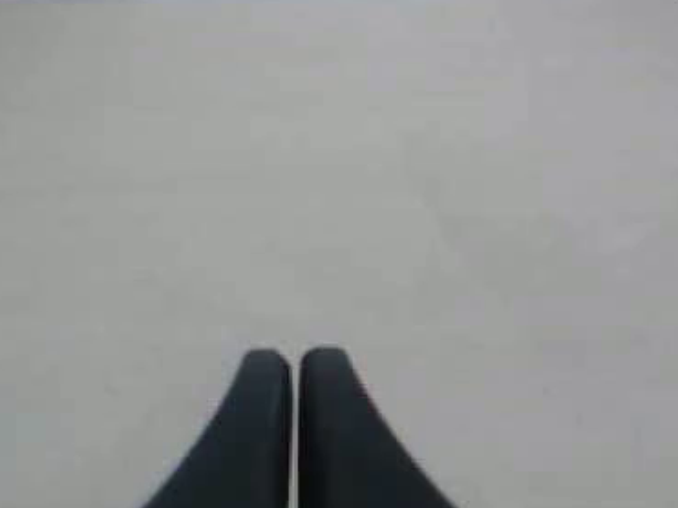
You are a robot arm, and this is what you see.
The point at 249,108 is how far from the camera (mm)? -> That's 533 mm.
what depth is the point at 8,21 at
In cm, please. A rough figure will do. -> 62 cm, roughly.
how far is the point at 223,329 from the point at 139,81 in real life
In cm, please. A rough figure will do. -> The distance is about 24 cm.
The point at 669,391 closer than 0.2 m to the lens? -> no
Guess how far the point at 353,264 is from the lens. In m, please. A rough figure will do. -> Around 0.42 m.
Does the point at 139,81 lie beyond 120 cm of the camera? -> no
